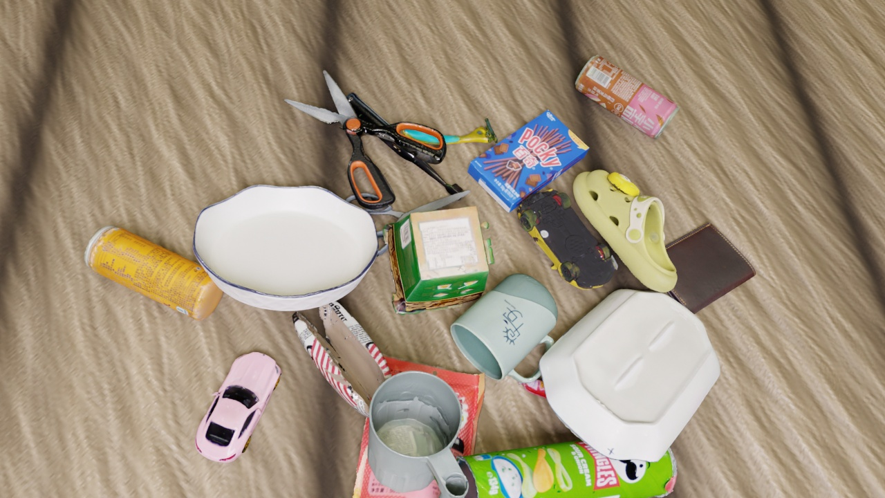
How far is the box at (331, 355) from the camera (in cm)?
68.5
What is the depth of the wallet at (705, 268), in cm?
84.4
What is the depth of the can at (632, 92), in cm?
93.4
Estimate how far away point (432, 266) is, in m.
0.689
